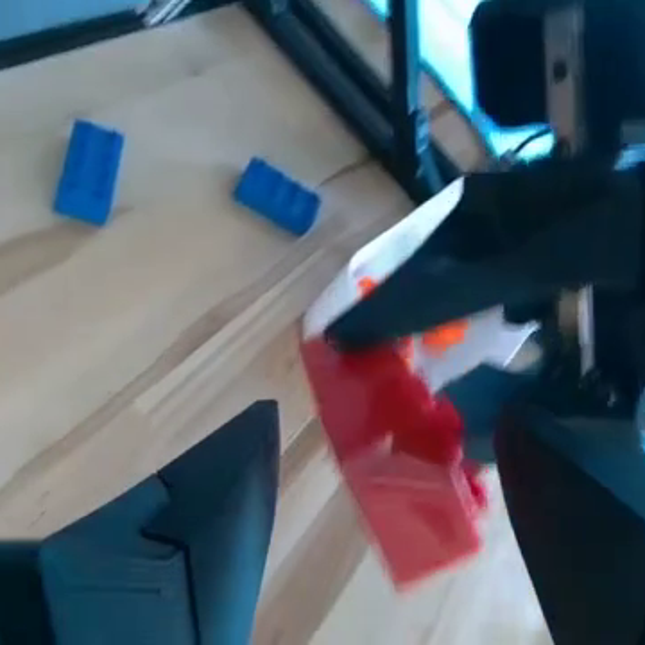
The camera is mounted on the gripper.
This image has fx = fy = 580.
Suppose a straight sweep across the picture passes the blue block near (x=269, y=194) and then the red block near (x=393, y=429). Does it end on the right or left side?
Answer:
right
With equal real widths, which would appear narrower in the image: the red block near (x=393, y=429) or the blue block near (x=269, y=194)?
Answer:
the blue block
Cutting a strip off one side of this photo to lose the blue block near (x=269, y=194) but keep the red block near (x=393, y=429), which side should I cut, right or left?
Answer:
left
Calling sorted(objects, key=lambda o: o.y) on pixel coordinates with y pointing down, which is last, the red block near (x=393, y=429) or the blue block near (x=269, y=194)?
Answer:
the red block
